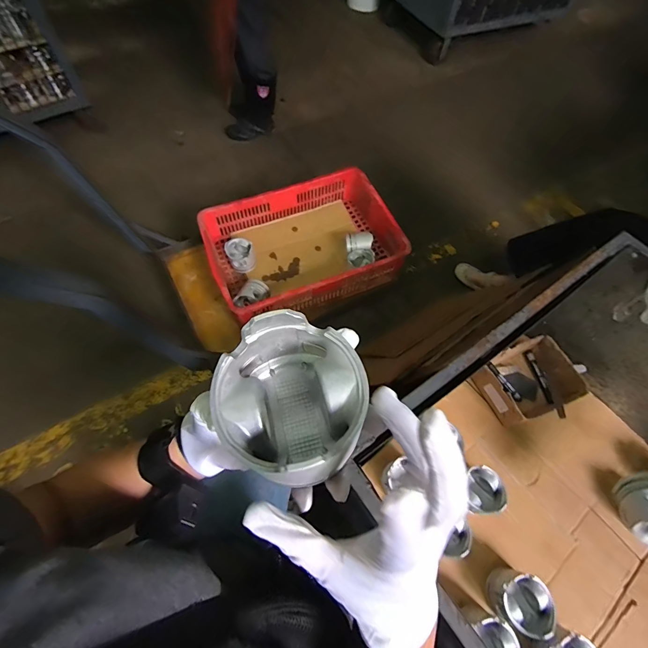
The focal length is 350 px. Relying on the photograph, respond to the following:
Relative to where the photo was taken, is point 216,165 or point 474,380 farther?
point 216,165

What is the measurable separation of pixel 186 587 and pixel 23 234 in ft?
6.227

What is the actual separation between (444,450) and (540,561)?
2.673 feet

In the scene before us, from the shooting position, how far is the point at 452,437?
18.3cm

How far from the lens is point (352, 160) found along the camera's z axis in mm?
2005

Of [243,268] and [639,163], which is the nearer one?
[243,268]

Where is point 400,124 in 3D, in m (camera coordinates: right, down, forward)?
(0.493, -1.290, 2.263)

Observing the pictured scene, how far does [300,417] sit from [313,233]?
1140 mm

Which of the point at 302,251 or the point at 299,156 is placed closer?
the point at 302,251

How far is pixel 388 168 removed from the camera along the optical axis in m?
2.058

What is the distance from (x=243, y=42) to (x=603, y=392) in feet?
5.755

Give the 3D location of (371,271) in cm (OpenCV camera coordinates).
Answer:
(15.5, -17.0, 114.1)

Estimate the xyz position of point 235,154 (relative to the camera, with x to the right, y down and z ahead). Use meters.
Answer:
(-0.475, -0.908, 1.869)

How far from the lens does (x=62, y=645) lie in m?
0.181

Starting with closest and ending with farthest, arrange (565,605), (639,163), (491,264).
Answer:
(565,605), (491,264), (639,163)

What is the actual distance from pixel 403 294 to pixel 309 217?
472 millimetres

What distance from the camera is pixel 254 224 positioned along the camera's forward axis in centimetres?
128.4

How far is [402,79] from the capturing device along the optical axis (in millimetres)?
2172

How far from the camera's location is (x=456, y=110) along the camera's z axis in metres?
2.371

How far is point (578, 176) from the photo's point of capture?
208.6cm

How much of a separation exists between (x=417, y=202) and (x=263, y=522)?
216.1cm

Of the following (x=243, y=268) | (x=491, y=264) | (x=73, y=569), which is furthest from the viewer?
(x=491, y=264)

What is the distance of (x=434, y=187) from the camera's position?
2.072 metres
